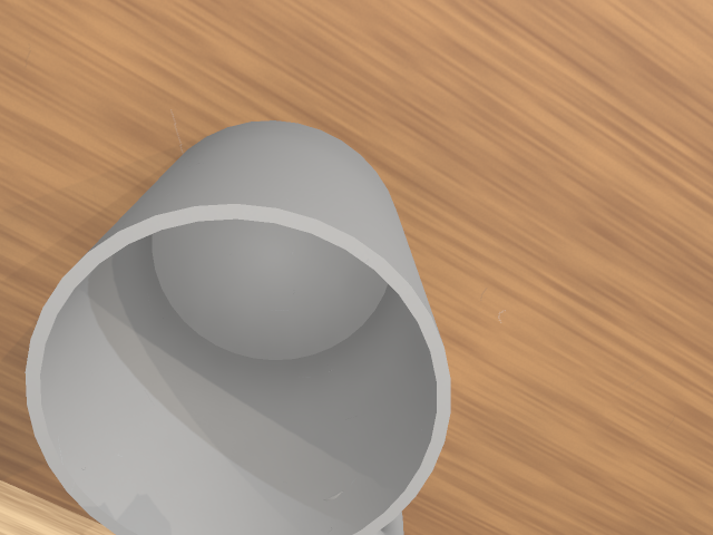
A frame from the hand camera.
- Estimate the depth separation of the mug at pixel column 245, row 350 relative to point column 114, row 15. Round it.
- 4 cm
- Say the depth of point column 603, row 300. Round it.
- 25 cm
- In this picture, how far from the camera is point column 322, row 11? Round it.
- 21 cm
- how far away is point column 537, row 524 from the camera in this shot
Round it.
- 29 cm
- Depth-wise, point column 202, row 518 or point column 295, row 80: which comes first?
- Point column 202, row 518
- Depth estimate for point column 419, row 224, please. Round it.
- 24 cm
